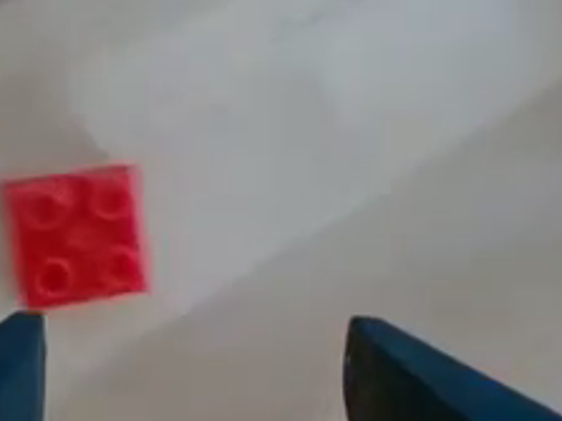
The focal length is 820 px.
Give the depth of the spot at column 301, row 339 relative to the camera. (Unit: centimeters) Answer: Depth: 24.1 cm.
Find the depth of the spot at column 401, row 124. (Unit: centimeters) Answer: 25.2 cm from the camera.
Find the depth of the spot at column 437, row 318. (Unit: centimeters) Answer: 26.1 cm from the camera.
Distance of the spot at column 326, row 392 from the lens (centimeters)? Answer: Maybe 24.5 cm.
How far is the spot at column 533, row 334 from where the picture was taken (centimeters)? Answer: Approximately 27.7 cm.
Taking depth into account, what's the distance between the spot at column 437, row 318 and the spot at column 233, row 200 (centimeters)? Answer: It's about 7.7 cm.
